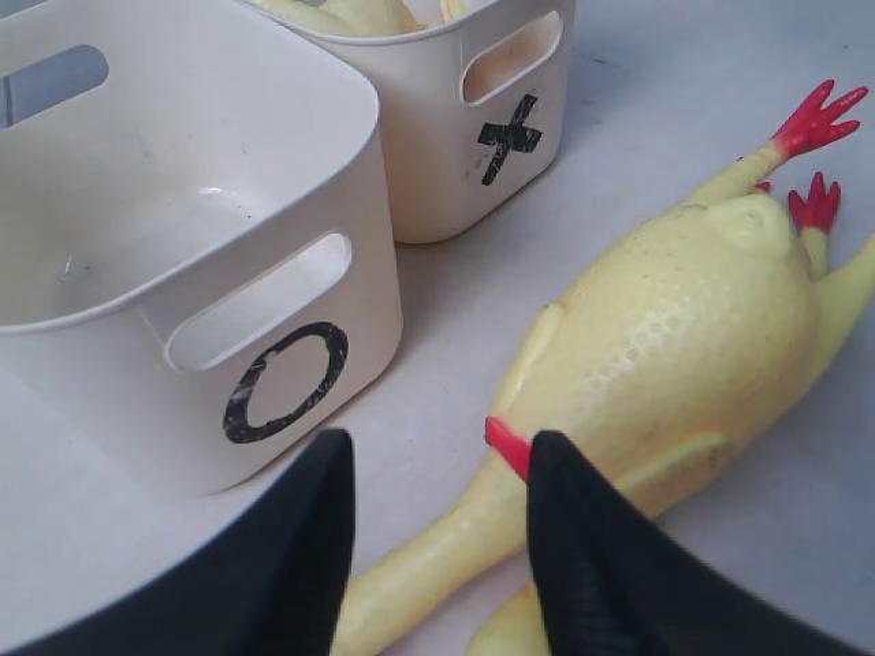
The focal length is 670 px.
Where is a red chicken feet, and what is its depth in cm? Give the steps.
Location: (810, 129)
Edges: (803, 101), (839, 138)
Size in the image = sqrt((839 - 803)^2 + (138 - 101)^2) = 52 px
Real size: about 2.3 cm
Distance = focal length * real size / size in the image = 670 * 2.3 / 52 = 29.6 cm
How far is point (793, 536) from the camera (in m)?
0.284
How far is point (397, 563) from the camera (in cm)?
23.5
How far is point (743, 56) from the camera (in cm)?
52.4
